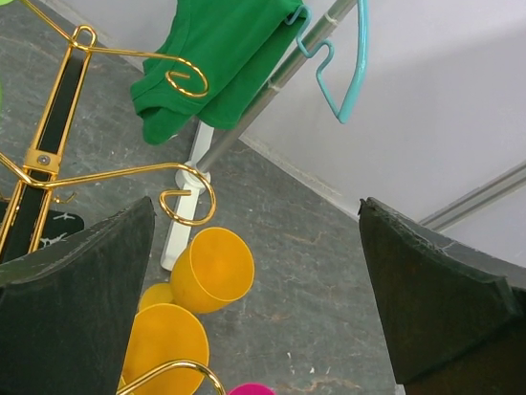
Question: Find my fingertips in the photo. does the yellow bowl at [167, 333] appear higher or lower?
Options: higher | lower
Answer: lower

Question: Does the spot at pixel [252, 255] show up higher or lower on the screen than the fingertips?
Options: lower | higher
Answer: lower

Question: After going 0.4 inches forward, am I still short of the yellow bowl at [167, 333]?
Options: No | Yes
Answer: Yes

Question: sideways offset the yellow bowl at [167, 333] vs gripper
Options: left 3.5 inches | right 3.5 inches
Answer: left 3.5 inches

